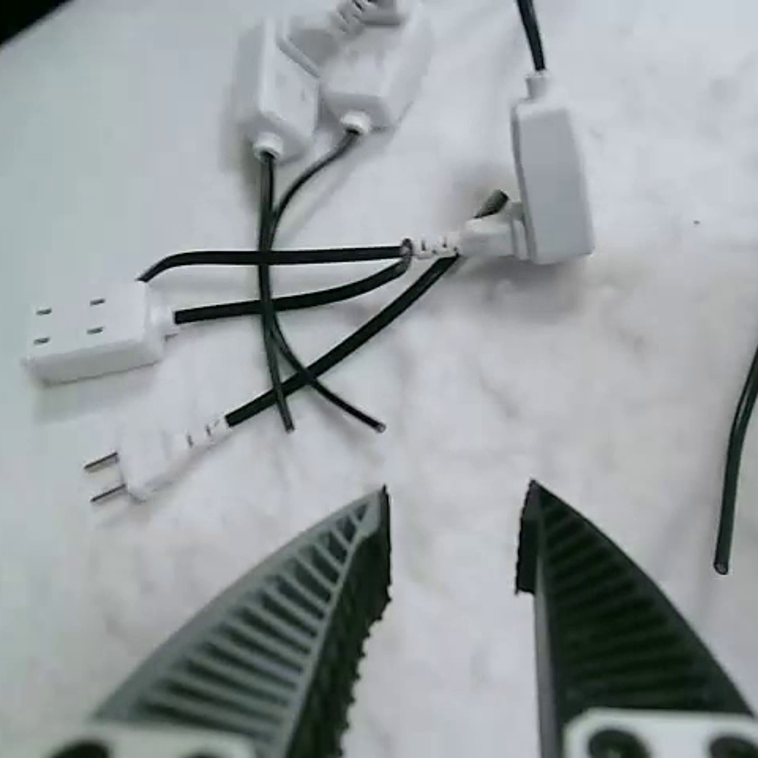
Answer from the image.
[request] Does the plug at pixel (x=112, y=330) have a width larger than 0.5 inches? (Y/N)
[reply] Y.
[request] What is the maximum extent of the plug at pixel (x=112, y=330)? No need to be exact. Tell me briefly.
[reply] That's around 2 inches.
